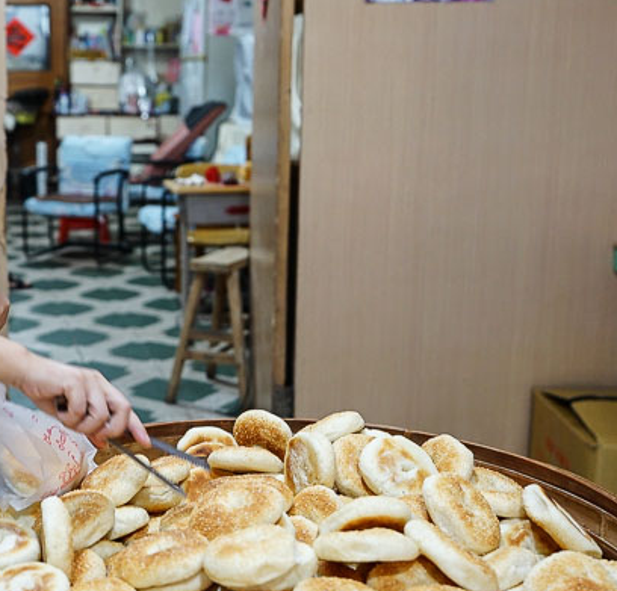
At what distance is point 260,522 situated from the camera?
115 cm

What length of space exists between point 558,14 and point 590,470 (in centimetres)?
139

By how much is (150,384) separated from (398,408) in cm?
170

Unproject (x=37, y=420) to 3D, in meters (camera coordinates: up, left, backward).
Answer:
(-0.15, 0.32, -1.25)

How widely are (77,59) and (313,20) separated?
23.2ft

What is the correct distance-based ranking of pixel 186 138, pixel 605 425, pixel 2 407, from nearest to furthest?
pixel 2 407, pixel 605 425, pixel 186 138

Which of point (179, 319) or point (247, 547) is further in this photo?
point (179, 319)

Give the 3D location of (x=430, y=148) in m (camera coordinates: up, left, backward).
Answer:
(0.46, -0.37, -3.48)

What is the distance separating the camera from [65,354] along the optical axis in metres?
5.34

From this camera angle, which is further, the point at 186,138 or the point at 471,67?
the point at 186,138

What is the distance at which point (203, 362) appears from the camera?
500 centimetres

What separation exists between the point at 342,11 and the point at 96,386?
2.48 meters

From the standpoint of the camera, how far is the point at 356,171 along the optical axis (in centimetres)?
346

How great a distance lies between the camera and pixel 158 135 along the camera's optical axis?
9.80m

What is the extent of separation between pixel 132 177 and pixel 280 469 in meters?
6.63

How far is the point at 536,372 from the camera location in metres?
3.67

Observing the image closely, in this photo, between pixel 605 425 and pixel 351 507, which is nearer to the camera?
pixel 351 507

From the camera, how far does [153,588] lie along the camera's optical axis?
1076 millimetres

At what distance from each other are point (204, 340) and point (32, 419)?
4071mm

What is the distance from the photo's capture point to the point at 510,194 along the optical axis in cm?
355

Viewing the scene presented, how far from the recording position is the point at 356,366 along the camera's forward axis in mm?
3550

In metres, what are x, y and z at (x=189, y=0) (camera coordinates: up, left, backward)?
(2.58, 1.04, -9.60)

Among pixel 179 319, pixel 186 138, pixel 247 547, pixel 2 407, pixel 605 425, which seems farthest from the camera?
pixel 186 138
